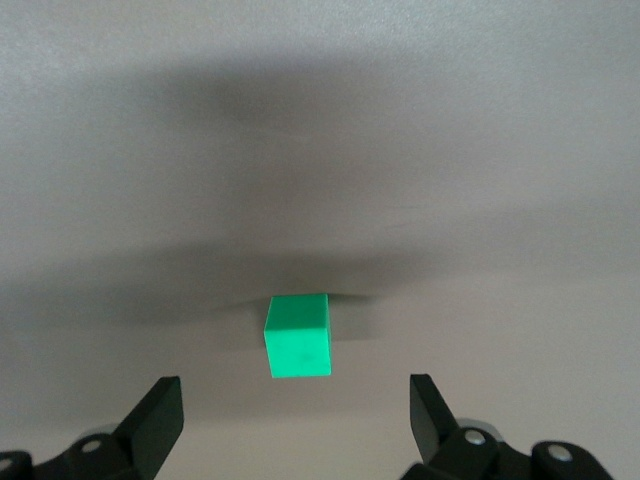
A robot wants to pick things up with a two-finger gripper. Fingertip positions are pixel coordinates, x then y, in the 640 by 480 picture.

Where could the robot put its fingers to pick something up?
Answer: [[256, 326], [348, 320]]

